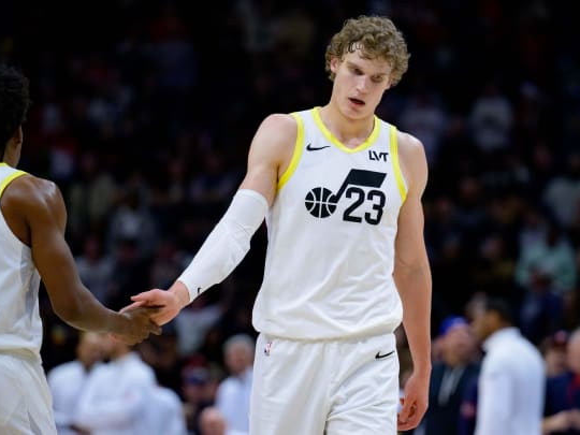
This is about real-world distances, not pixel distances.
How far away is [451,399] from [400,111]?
8.34 m

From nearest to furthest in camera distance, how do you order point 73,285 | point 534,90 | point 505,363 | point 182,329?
point 73,285, point 505,363, point 182,329, point 534,90

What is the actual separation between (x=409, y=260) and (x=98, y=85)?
46.6ft

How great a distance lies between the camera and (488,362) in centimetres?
1194

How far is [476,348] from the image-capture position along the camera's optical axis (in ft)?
41.3

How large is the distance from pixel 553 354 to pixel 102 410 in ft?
15.6

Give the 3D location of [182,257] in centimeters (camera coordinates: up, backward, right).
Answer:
(-53, -1726, -145)

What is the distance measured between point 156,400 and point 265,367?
7.03m

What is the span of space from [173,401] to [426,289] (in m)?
6.90

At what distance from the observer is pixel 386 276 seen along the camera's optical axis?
6473 mm

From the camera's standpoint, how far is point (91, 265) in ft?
57.2

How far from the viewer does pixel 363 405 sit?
6200 mm

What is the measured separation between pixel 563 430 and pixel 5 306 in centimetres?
804

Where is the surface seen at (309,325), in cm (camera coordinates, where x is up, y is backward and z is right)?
(-53, -628, 10)

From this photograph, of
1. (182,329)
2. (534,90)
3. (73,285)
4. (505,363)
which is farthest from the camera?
(534,90)

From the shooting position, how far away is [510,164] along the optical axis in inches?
731

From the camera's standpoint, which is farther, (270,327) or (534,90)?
(534,90)

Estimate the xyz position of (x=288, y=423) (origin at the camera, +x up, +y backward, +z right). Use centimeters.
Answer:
(-100, -624, -1)

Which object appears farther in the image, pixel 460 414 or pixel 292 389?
pixel 460 414

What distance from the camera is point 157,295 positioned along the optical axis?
6.32m

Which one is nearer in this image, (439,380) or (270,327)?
(270,327)

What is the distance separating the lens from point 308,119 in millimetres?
6602

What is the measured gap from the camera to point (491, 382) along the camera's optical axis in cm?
1183
